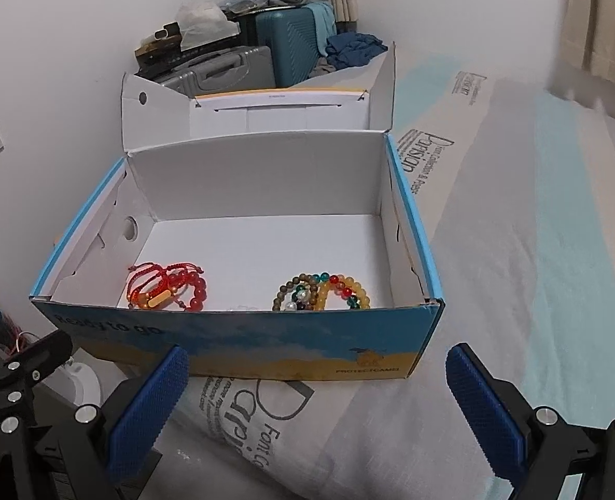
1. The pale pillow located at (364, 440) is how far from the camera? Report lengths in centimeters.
23 cm.
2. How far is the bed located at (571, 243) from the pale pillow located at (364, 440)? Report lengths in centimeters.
41 cm.
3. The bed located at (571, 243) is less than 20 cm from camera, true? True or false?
False.
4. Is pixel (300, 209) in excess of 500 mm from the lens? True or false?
False.
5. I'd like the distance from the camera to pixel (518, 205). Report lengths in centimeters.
43 cm.
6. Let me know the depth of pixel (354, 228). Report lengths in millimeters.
402 mm.
